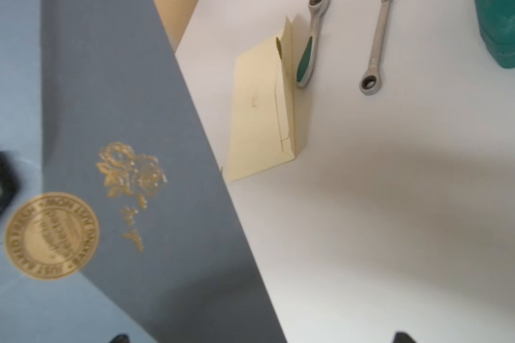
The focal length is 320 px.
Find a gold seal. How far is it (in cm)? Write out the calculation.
Pixel: (51, 236)
Edges: (19, 269), (85, 203)
Apparent size = sqrt((85 - 19)^2 + (269 - 203)^2) = 93 px
Physical size: about 3.0 cm
Depth = focal length * physical size / apparent size = 320 * 3.0 / 93 = 10.3 cm
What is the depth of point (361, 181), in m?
0.31
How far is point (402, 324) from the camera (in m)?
0.25
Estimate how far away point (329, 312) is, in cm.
28.6
